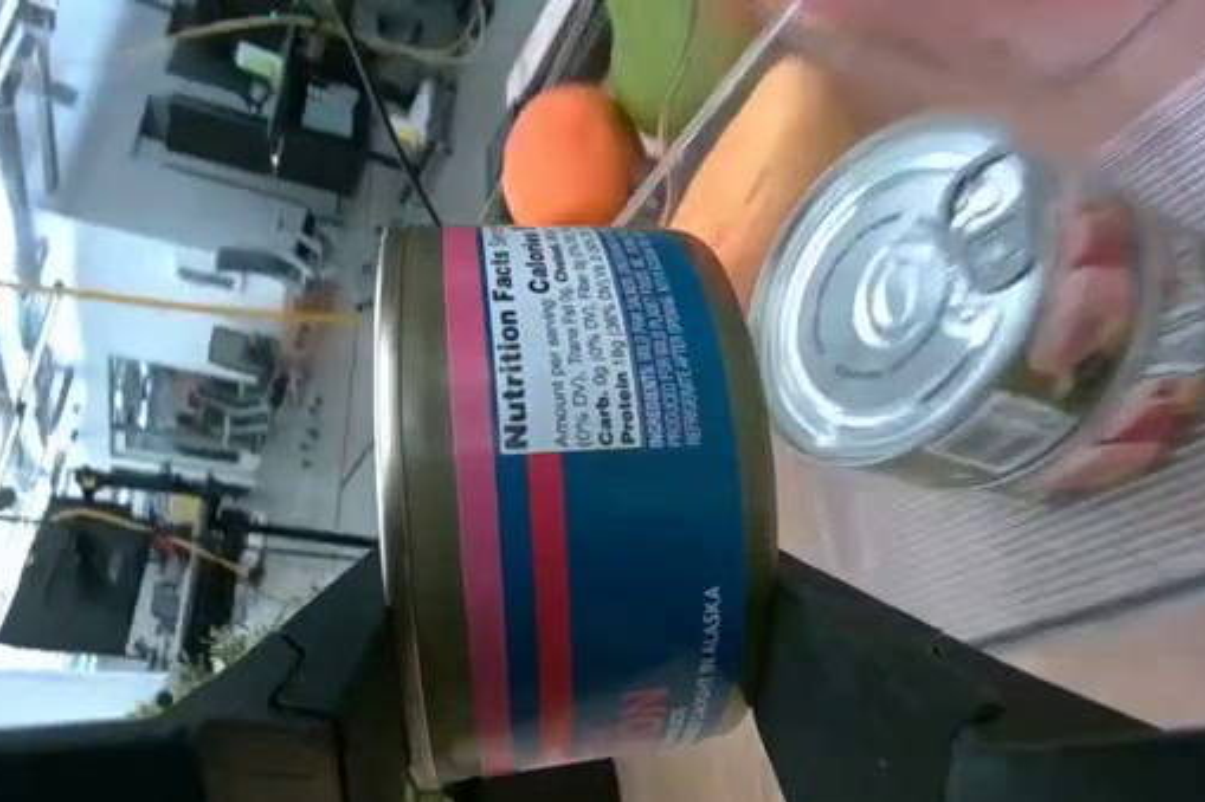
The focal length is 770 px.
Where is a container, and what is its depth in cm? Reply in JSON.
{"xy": [964, 308], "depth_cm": 16.9}
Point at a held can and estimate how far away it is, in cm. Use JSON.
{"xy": [571, 495], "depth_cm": 8.0}
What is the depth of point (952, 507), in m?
0.237
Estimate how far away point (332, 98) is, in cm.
439.9
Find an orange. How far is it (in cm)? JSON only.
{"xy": [564, 145], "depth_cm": 34.9}
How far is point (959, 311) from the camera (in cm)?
17.0
